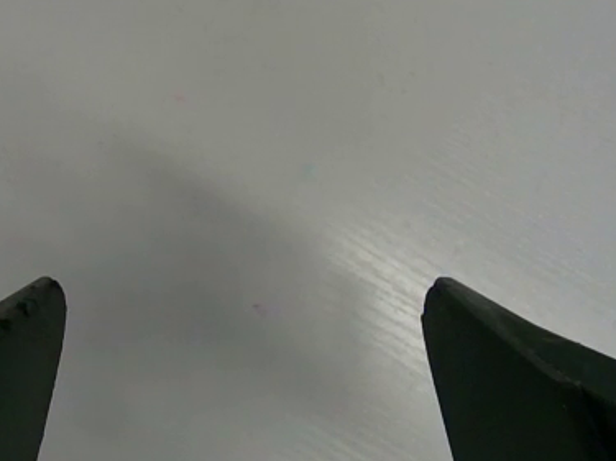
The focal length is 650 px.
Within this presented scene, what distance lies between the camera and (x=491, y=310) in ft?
0.402

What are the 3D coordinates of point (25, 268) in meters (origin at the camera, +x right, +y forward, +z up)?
(-0.135, 0.298, -0.018)

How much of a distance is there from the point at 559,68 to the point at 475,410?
0.236m

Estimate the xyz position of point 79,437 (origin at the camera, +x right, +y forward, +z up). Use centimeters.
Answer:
(-10.5, 29.5, -9.5)

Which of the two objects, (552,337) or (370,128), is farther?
(370,128)

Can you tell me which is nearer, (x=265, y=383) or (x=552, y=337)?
(x=552, y=337)

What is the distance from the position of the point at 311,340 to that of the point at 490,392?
0.626ft

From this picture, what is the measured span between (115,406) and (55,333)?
0.171 meters

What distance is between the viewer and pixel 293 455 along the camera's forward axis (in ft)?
0.973

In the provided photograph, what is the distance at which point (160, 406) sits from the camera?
29.6cm

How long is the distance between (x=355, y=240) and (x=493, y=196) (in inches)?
2.63

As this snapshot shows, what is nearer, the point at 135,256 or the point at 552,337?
the point at 552,337

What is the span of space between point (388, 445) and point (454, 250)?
0.304 feet

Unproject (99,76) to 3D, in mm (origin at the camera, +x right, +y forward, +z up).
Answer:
(-102, 304, 75)

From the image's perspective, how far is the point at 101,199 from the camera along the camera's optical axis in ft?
0.988

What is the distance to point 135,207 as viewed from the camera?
0.301 metres

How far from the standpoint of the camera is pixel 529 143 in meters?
0.307

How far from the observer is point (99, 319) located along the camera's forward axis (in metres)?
0.298

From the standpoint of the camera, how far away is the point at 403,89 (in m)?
0.307

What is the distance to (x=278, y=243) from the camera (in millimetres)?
302

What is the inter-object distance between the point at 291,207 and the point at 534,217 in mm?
111
